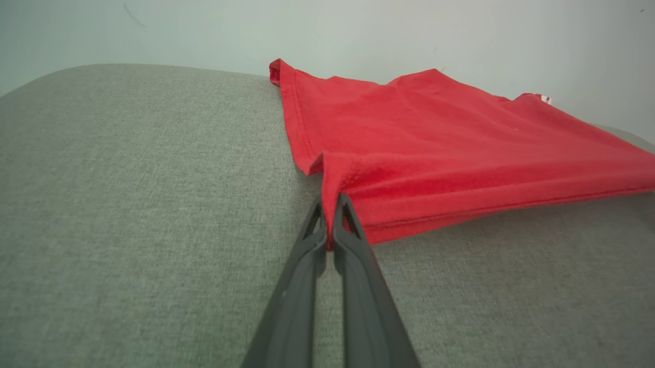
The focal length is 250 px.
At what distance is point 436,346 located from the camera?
4.81 inches

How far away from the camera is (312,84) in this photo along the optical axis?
302 millimetres

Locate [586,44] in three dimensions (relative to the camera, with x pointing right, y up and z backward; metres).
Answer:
(0.575, 0.293, -0.504)

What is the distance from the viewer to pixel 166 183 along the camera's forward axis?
6.46 inches

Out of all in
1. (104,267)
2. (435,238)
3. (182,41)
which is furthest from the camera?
(182,41)

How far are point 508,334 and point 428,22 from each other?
0.51m

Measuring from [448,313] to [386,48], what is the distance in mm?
483

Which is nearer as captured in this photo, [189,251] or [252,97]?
[189,251]

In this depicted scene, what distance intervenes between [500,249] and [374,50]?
0.44 meters

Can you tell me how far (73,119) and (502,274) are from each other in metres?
0.35

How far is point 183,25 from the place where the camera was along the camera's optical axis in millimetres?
423

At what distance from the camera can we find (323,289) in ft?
0.43

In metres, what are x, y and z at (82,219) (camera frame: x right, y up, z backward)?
(-0.140, -0.024, -0.138)

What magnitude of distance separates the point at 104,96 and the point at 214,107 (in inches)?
4.27

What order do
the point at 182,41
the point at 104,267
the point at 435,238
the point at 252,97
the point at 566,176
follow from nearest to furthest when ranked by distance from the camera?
the point at 104,267
the point at 435,238
the point at 566,176
the point at 252,97
the point at 182,41

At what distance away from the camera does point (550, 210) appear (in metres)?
0.20

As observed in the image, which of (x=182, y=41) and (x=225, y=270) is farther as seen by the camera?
(x=182, y=41)

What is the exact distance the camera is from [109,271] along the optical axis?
12.2 centimetres

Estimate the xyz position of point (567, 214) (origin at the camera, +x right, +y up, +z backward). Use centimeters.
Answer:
(20.8, -3.2, -20.4)

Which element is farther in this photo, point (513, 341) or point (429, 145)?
point (429, 145)

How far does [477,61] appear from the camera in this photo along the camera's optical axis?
0.52m

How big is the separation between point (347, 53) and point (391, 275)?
45.3cm

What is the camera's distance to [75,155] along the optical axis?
17.1 cm
